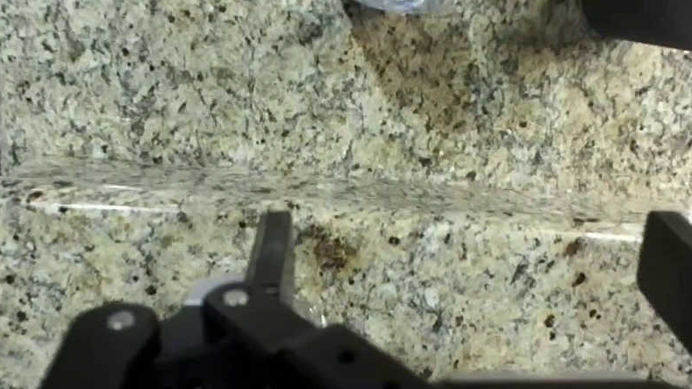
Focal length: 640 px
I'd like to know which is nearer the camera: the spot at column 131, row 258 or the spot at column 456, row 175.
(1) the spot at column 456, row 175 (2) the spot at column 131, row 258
2
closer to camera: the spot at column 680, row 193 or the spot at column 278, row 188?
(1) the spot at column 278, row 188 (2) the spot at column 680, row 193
1
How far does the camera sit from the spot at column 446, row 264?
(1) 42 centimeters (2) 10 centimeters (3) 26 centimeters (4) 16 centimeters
1
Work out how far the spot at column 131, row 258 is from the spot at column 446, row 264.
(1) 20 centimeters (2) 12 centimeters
1
